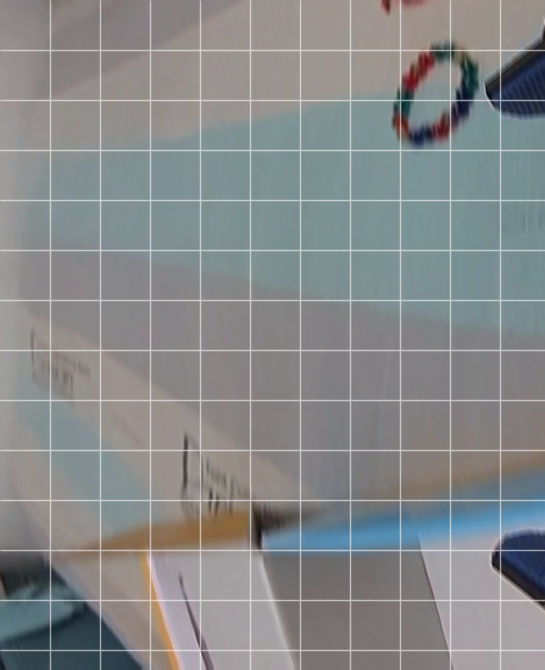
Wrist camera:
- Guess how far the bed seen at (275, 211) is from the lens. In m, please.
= 0.420
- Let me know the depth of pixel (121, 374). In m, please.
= 0.705
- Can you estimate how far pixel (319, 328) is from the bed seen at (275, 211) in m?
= 0.109
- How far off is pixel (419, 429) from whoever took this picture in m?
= 0.312
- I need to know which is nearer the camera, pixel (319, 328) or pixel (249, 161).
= pixel (319, 328)
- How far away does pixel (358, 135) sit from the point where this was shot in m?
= 0.342
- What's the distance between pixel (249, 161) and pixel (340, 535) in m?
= 0.343
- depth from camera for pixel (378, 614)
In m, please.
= 0.274
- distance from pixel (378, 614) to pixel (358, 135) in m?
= 0.315
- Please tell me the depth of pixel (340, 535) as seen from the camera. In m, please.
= 0.207
